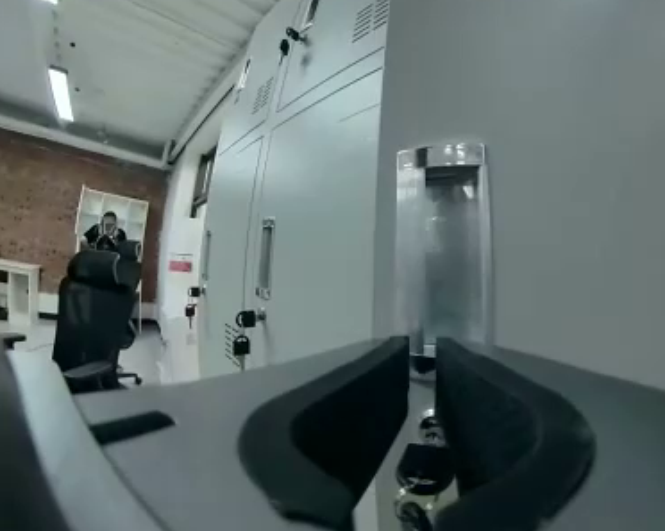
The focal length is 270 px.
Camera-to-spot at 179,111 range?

About 3169 millimeters.

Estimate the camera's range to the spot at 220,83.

About 2291 millimeters.

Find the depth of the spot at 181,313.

About 1583 millimeters.

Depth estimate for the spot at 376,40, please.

About 240 millimeters.

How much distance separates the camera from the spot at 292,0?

About 471 millimeters.

